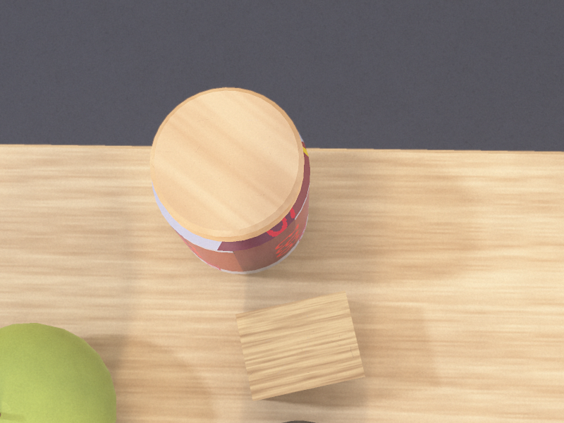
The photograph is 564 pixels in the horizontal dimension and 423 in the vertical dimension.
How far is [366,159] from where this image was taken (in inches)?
16.24

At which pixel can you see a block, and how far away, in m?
[299,345], 0.352 m

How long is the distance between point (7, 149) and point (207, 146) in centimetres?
15.2

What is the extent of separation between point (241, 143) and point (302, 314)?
84 millimetres

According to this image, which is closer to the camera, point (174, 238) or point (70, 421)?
point (70, 421)

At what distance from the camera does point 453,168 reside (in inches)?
16.16

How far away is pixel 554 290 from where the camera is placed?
397mm

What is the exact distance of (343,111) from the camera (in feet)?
3.451

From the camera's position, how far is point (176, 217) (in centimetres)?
31.1

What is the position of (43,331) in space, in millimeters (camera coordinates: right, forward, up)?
(-101, 348, -51)

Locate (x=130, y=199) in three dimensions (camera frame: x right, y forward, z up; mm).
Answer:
(-75, 411, 6)

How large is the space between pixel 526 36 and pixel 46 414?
902 millimetres

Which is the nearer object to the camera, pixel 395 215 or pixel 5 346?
pixel 5 346

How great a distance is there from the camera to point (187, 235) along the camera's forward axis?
0.327m

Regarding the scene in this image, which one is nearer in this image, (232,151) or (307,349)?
(232,151)

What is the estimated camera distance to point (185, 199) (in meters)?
0.311

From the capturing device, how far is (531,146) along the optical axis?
1.037 meters

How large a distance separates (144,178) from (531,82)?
76.5 centimetres
